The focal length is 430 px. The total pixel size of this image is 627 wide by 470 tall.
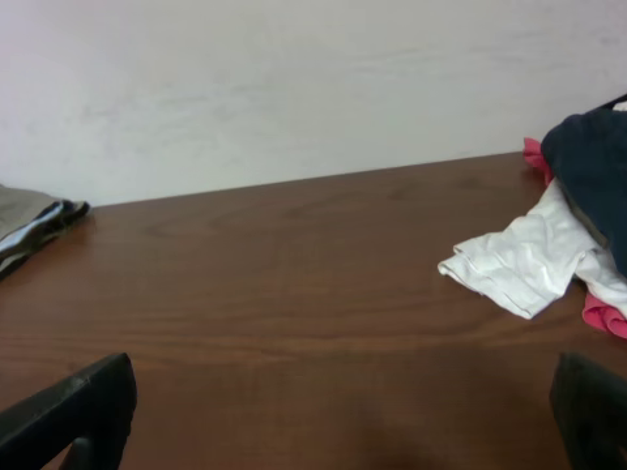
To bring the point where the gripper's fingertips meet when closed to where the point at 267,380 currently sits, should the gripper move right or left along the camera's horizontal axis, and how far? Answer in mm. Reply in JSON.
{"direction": "left", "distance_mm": 40}

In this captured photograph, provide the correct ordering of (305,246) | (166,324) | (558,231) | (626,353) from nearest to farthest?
(626,353), (558,231), (166,324), (305,246)

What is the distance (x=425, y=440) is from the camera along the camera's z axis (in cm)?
25.2

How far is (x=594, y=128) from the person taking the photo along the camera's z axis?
0.385 metres

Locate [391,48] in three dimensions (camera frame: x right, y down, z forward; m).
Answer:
(0.098, -0.233, 0.523)

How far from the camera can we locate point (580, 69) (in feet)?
1.661

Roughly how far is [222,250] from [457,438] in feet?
1.093

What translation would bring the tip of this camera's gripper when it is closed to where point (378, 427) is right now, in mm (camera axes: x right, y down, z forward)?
(35, 88, 172)

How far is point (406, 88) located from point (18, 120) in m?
0.558

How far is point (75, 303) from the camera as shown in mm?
468

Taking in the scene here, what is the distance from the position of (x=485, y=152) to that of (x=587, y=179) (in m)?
0.243

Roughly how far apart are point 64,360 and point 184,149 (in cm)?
33.9

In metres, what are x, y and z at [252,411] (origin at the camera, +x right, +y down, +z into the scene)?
(-0.042, 0.123, 0.298)

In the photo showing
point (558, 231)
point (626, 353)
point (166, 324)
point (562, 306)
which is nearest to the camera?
point (626, 353)

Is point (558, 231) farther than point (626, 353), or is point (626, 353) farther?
point (558, 231)

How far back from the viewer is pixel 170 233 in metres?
0.570

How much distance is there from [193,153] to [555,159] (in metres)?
0.474

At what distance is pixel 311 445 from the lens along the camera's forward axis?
26.6cm

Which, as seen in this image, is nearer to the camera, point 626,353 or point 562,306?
point 626,353

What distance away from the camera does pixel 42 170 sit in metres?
0.678

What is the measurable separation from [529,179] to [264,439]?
42.1 cm

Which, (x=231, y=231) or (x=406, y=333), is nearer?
(x=406, y=333)

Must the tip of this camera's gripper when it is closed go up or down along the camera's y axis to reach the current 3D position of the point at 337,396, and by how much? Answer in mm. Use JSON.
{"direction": "down", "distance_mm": 78}

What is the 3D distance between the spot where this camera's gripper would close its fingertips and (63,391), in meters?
0.053

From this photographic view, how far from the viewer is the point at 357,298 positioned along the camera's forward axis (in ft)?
1.245

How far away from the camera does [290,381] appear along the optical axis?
1.029 ft

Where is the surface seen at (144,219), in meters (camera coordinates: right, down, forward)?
(-0.240, -0.022, 0.620)
